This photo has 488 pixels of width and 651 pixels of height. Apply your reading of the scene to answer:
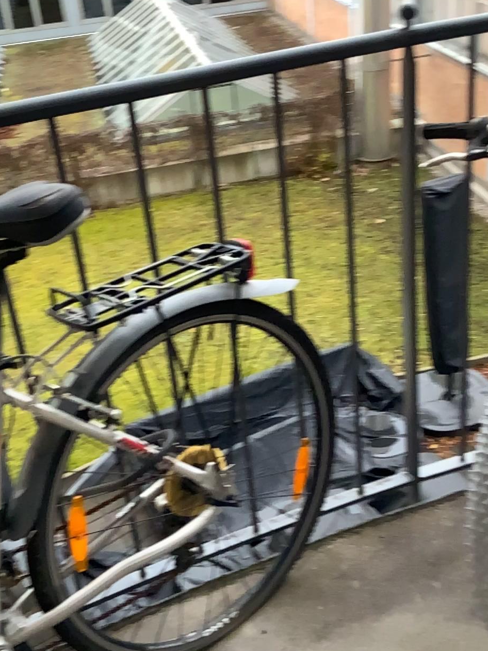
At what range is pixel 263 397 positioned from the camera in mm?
1597

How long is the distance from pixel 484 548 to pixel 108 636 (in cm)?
68

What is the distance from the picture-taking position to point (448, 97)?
1.52 m

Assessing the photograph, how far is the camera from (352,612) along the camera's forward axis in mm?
1651

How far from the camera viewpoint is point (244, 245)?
5.03 feet

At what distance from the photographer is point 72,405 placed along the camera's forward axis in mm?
1262

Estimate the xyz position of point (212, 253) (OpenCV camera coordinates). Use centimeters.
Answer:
(-5, -12, 141)

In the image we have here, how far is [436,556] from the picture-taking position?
1758mm

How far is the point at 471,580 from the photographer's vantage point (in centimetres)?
168

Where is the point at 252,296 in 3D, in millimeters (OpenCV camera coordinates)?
(14, -50, 1491)

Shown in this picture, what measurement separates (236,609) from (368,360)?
560mm

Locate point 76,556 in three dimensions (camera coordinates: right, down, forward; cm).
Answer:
(-28, 38, 140)

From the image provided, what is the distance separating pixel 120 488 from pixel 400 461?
687 mm

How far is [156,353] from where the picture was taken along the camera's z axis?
1.40 meters

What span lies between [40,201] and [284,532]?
944mm

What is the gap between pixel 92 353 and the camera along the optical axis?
131 centimetres

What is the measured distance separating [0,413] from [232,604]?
2.27ft
